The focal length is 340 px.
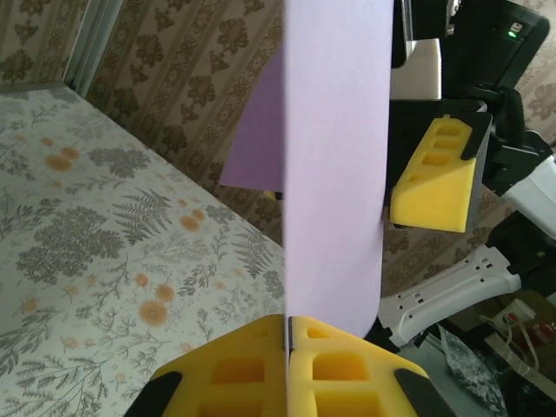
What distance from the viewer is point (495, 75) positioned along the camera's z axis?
241 millimetres

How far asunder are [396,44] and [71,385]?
425 mm

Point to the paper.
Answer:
[334,156]

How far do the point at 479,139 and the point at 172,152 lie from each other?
2.520 ft

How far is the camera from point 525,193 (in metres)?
0.350

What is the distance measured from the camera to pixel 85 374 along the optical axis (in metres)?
0.362

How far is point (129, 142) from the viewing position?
0.722 metres

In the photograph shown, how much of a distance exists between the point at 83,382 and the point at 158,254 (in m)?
0.220

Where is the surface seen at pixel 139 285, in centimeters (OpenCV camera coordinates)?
(-20.3, 10.9, 48.4)

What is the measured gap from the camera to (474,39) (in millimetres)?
225

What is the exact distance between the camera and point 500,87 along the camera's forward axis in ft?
0.827

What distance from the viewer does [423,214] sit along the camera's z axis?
0.471 ft

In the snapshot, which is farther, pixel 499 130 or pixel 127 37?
pixel 127 37

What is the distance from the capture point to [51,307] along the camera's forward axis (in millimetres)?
391

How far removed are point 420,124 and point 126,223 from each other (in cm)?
49.4

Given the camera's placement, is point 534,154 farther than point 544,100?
No

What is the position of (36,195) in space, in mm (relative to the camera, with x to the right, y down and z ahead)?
(-355, -19, 486)

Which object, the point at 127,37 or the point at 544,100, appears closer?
the point at 544,100
